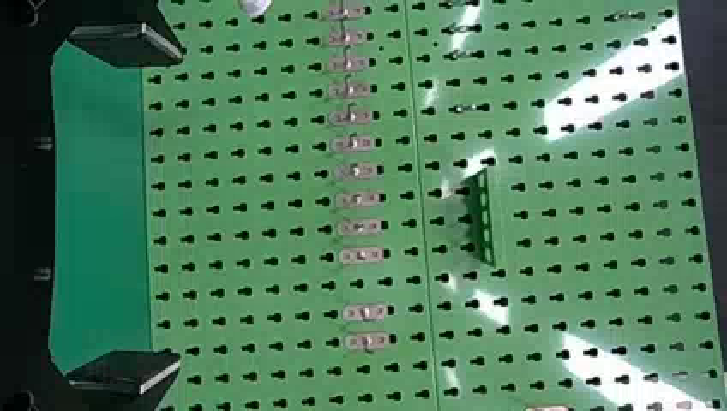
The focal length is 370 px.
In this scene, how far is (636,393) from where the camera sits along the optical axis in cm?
63.7

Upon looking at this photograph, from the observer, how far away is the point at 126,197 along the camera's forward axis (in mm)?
626

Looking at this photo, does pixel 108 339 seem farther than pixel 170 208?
No

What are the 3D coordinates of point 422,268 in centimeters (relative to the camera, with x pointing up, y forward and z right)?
(-10.5, 65.6, 10.1)

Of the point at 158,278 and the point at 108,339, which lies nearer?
the point at 108,339

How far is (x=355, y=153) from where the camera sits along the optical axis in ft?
2.203

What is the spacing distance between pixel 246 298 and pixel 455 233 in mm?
390

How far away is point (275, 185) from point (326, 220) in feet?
0.369

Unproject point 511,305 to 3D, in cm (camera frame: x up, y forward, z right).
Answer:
(-17.1, 64.9, 25.8)

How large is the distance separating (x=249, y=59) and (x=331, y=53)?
0.153 meters

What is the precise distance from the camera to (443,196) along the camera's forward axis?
2.170 ft

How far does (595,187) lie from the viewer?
0.658 m

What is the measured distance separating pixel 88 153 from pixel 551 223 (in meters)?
0.765

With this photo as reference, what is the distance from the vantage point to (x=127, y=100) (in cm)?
64.5

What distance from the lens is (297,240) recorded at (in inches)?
26.13

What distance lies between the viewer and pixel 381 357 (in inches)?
25.55

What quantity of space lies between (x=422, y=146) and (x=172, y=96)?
472 mm

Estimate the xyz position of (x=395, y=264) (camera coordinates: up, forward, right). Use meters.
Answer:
(-0.099, 0.658, 0.053)

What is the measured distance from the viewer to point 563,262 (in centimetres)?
65.1

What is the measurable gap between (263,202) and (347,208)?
0.152 meters
